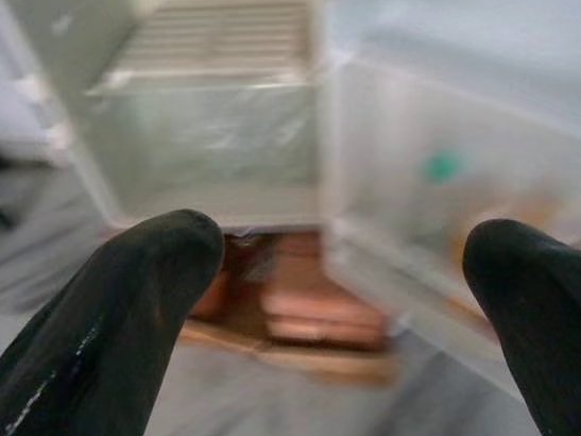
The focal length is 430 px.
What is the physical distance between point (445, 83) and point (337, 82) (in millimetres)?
113

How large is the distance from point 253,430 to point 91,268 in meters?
0.895

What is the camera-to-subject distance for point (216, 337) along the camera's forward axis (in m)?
0.929

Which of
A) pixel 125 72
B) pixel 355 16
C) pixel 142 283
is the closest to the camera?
pixel 142 283

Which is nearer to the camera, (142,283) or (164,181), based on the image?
(142,283)

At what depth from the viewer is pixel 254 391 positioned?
2.980ft

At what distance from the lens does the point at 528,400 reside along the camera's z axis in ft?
0.260

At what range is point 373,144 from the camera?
0.533 meters

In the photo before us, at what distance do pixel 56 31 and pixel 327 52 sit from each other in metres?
0.452

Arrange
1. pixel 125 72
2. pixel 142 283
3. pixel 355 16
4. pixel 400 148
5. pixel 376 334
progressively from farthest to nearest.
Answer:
pixel 376 334 > pixel 125 72 > pixel 400 148 > pixel 355 16 > pixel 142 283

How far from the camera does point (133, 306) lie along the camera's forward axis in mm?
66

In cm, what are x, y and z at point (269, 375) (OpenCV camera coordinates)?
(-4.5, 33.3, 92.7)

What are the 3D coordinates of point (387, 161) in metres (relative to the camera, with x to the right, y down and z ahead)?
(0.126, -0.074, 0.561)

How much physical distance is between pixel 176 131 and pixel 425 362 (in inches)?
27.52

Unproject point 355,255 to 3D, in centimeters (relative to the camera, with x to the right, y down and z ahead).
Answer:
(9.4, 5.5, 63.1)

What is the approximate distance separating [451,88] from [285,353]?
0.664 metres

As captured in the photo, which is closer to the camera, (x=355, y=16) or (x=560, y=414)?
(x=560, y=414)

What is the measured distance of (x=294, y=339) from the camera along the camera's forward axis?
90.5cm

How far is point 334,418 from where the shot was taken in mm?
870

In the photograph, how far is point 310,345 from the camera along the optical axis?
0.898 metres

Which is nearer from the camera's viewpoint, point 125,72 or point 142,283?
point 142,283

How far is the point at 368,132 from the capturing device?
515 mm

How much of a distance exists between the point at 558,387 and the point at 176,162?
868mm
